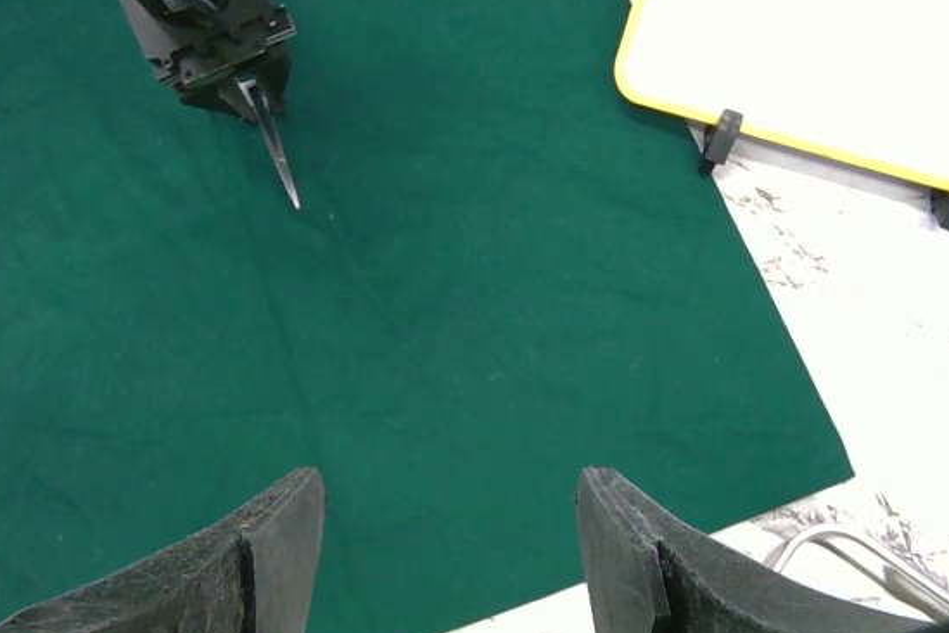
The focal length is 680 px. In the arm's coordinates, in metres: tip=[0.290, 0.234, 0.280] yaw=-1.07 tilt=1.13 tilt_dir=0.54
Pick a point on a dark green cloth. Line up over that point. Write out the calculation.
Dark green cloth: pixel (509, 298)
Where the gripper would land: (491, 535)
Error right in the picture ≈ 0.013 m
Error up in the picture ≈ 0.145 m
Picture right, in the arm's axes = (cos(yaw), sin(yaw)) = (cos(-1.07), sin(-1.07)) = (0.480, -0.877)
Picture up, in the arm's axes = (-sin(yaw), cos(yaw)) = (0.877, 0.480)
Move = error right * picture right + error up * picture up = 0.013 * (0.480, -0.877) + 0.145 * (0.877, 0.480) = (0.133, 0.058) m
Goal = tip + move = (0.290, 0.234) + (0.133, 0.058) = (0.423, 0.292) m
Distance to move = sqrt(0.133^2 + 0.058^2) = 0.145 m
Lined up before the move (within 0.02 m)? 0.145 >= 0.02, so no
